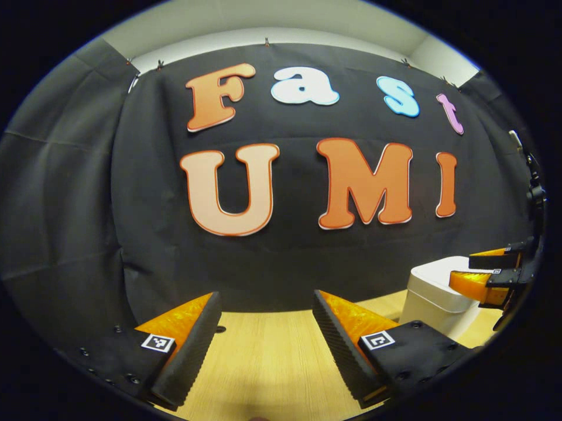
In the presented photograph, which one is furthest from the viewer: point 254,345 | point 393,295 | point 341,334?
point 393,295

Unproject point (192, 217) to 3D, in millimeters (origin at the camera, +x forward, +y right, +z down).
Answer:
(582, -296, 27)

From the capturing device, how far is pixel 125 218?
47.3cm

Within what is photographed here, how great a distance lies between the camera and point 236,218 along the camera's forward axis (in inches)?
22.51

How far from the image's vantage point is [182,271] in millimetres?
576

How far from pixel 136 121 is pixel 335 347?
2.847 ft

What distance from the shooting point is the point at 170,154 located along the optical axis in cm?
56.2

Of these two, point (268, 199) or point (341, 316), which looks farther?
point (268, 199)

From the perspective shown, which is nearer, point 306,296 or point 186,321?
point 186,321

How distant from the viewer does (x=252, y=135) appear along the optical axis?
0.560 m

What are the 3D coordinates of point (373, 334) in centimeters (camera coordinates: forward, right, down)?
(6.8, 5.0, 7.1)

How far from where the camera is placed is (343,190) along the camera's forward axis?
1.877 ft

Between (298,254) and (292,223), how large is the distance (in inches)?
4.57

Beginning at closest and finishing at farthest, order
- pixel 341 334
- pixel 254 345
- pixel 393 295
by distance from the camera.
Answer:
1. pixel 341 334
2. pixel 254 345
3. pixel 393 295

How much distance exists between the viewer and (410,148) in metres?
0.571

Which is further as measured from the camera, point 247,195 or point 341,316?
point 247,195

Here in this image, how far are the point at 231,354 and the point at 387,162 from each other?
2.912 feet

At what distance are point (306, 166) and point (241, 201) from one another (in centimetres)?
23.6

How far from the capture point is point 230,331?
53.4 centimetres

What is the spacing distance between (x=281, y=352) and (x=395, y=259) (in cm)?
54.3

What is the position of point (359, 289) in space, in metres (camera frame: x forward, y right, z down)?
(0.603, 0.303, 0.332)

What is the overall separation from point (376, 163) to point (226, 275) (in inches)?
26.77

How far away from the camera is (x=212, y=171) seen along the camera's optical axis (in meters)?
0.560
